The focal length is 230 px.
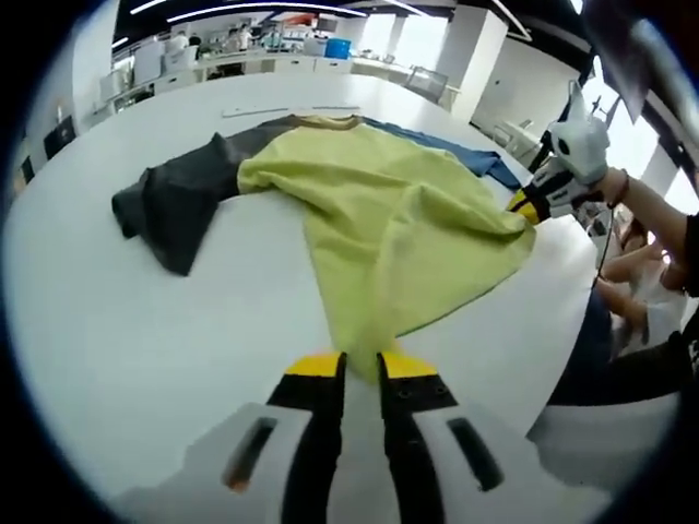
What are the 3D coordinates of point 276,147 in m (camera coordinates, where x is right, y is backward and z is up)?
(-0.101, -0.249, 0.133)

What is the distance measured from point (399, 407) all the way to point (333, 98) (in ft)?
1.92

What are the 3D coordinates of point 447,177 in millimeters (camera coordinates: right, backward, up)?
(109, -259, 97)

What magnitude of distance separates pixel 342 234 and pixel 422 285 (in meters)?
0.07

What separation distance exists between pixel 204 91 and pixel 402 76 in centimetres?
298.9

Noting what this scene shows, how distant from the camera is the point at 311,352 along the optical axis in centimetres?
12.6

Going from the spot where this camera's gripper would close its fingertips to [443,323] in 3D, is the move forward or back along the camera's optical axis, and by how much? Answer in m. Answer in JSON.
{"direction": "forward", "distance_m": 0.031}

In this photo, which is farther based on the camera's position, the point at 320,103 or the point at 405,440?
the point at 320,103

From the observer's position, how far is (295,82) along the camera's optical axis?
21.63 inches

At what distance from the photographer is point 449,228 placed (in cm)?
21.8

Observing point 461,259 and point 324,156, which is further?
point 324,156

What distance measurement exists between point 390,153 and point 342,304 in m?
0.23

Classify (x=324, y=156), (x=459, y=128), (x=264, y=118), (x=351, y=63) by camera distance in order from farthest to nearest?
(x=351, y=63)
(x=459, y=128)
(x=264, y=118)
(x=324, y=156)

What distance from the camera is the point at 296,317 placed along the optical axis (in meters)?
0.14

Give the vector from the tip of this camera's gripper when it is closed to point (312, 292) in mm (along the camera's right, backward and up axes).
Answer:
(-28, -26, 27)

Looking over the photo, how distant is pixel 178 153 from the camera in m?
0.22

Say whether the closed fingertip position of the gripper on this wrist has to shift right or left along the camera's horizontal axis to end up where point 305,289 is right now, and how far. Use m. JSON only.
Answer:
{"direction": "left", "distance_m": 0.033}

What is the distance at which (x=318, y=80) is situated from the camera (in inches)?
24.27

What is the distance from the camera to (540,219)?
0.743 ft

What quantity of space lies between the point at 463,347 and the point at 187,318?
19.2 centimetres

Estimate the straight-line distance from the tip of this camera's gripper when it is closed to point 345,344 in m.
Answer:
0.01

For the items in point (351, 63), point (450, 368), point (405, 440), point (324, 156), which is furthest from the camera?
point (351, 63)

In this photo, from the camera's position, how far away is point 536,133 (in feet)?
9.74

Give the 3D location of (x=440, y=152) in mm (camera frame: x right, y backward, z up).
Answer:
(114, -286, 145)

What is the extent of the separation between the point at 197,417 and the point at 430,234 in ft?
0.76

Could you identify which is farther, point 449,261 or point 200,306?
point 449,261

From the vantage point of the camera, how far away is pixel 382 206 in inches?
8.21
